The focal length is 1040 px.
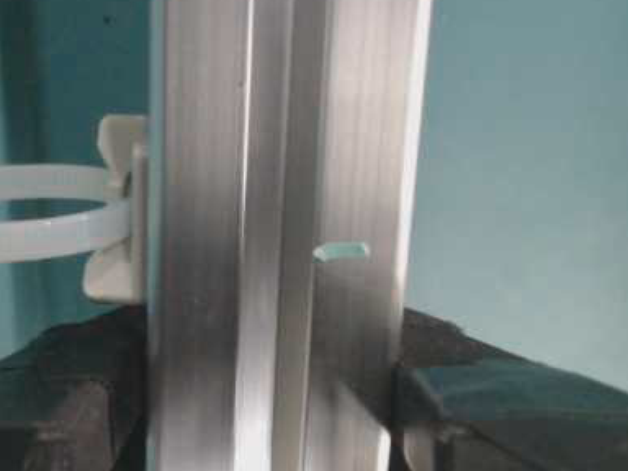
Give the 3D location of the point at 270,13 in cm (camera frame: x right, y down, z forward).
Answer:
(-0.5, -2.4, 11.5)

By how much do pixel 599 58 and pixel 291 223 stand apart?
0.366 feet

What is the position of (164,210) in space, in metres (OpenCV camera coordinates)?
(-0.017, -0.003, 0.116)

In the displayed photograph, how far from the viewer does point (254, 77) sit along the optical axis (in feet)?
0.38

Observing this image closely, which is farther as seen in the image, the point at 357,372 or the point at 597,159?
the point at 597,159

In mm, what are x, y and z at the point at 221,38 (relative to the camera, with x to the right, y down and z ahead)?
(-10, -21, 113)

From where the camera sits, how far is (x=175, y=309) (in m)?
0.12

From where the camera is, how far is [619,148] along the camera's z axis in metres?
0.21

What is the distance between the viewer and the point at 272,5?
11.5cm

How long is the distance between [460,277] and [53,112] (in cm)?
8.9

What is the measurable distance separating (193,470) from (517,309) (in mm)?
115

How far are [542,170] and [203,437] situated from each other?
11.6 centimetres

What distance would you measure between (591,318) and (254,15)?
0.13 metres

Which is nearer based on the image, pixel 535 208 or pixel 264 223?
pixel 264 223

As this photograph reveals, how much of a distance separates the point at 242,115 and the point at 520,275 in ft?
0.39

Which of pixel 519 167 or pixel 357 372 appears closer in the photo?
pixel 357 372

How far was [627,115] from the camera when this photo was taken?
0.21 m

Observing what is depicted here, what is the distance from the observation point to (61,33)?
0.20 metres

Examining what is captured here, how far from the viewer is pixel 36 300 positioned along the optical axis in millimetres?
214

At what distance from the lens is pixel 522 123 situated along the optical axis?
21.1 centimetres

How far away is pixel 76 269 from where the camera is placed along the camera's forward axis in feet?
0.70
